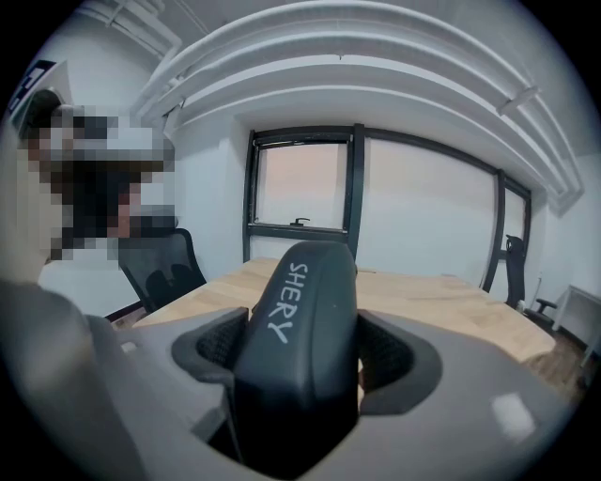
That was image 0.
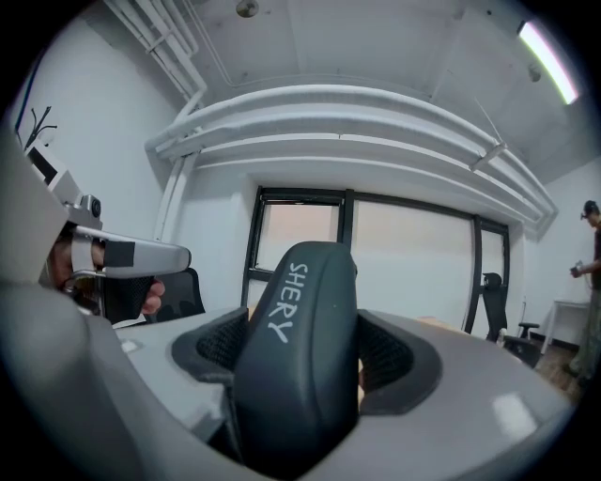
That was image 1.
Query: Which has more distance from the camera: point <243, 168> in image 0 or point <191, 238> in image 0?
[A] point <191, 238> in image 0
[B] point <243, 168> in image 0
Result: [B] point <243, 168> in image 0
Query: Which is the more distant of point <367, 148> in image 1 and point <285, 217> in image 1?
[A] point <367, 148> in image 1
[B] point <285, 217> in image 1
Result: [B] point <285, 217> in image 1
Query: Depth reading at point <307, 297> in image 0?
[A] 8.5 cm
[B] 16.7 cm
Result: [A] 8.5 cm
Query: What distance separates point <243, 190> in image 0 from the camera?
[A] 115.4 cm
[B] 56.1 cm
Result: [A] 115.4 cm
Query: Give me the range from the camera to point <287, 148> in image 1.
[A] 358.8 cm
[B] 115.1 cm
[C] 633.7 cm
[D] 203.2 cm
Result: [B] 115.1 cm
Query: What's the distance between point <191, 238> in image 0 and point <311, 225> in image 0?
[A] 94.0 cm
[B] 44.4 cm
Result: [A] 94.0 cm
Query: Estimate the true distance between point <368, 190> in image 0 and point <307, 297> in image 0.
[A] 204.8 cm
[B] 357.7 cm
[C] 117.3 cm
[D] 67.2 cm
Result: [C] 117.3 cm
